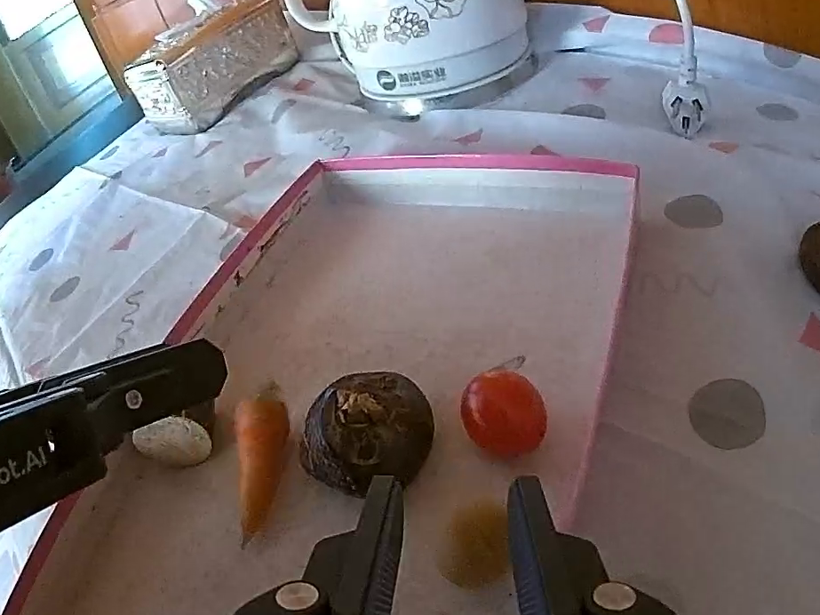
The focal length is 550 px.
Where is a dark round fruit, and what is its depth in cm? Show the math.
Position in the image: (369, 428)
Opposite edges: (305, 421), (431, 444)
Size in the image = √((431 − 305)² + (444 − 421)²) = 128 px
Actual size ≈ 4.5 cm
Depth = focal length × actual size / size in the image = 550 × 4.5 / 128 = 19.3 cm
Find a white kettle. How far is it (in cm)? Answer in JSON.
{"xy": [431, 2], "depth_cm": 31.9}
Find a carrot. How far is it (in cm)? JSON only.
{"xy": [259, 455], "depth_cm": 19.5}
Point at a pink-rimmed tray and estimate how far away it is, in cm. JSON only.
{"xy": [466, 166], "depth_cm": 27.4}
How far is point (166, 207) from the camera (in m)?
0.390
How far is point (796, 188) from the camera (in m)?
0.238
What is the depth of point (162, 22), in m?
0.837
